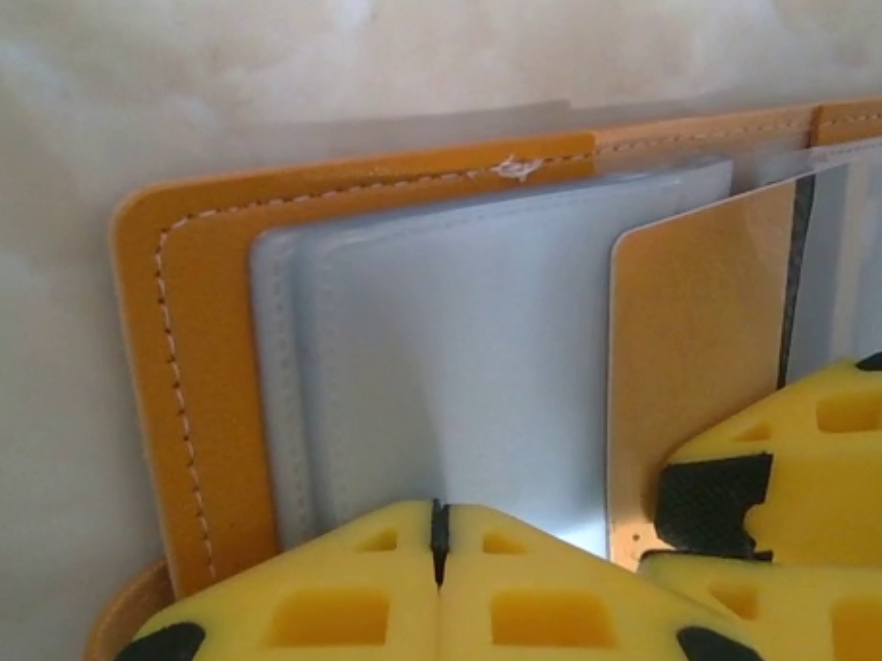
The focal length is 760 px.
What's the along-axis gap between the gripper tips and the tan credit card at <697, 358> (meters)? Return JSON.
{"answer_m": 0.028}
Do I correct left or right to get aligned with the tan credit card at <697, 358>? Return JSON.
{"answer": "right"}
